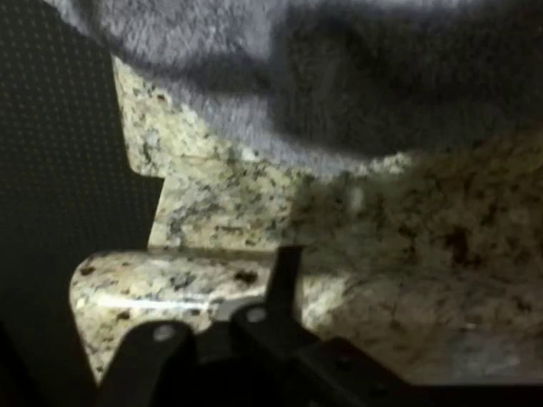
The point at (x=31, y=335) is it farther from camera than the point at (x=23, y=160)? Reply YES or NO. YES
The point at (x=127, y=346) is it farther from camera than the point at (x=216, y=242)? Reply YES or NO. NO
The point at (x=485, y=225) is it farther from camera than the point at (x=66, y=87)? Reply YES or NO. NO
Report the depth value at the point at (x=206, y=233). 27.7 centimeters
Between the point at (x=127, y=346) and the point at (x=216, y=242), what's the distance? 16.5 centimeters
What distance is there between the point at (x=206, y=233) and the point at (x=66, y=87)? 120.9 centimeters
